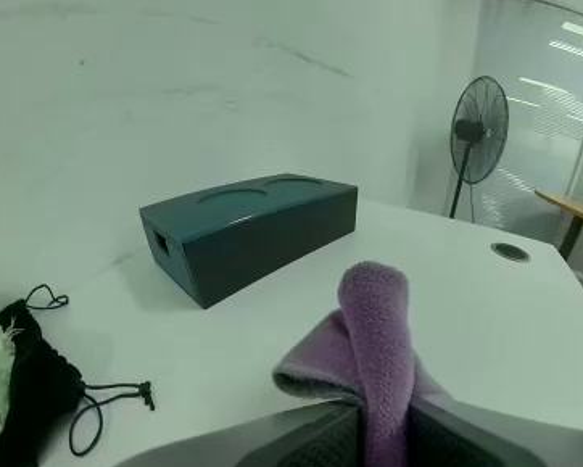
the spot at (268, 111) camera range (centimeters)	49.4
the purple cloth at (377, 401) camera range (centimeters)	7.4
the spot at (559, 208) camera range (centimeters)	127.0
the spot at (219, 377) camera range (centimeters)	15.5
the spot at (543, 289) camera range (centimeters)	18.7
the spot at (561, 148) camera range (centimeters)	116.6
